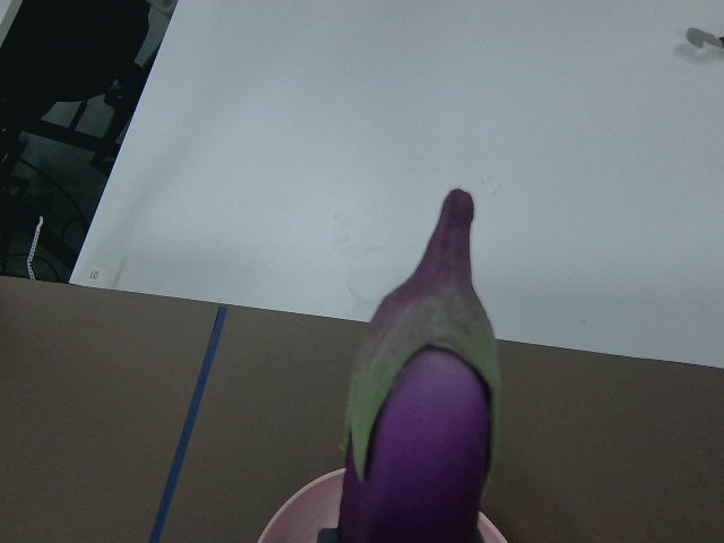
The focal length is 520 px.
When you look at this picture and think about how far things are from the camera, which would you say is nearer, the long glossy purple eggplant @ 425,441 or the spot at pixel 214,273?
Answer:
The long glossy purple eggplant @ 425,441.
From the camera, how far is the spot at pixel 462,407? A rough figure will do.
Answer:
11 cm.
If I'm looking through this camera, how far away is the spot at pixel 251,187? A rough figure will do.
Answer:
66 cm.
